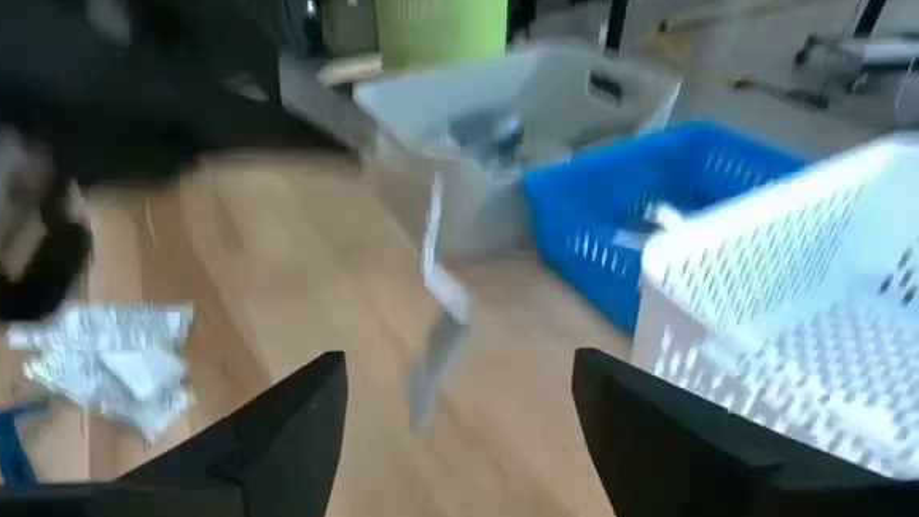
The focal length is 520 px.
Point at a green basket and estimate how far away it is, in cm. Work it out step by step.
Position in the image: (438, 27)
Endpoints: (378, 31), (505, 31)
Apparent span = 505 - 378 = 127 px
Physical span: about 10.5 cm
Depth = focal length * physical span / apparent span = 520 * 10.5 / 127 = 43.0 cm
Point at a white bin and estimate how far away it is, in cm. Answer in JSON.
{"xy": [531, 83], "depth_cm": 43.3}
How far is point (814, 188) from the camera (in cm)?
23.6
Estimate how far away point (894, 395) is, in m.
0.237
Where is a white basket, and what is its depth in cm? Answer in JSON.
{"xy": [779, 326], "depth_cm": 27.2}
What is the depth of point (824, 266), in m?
0.281
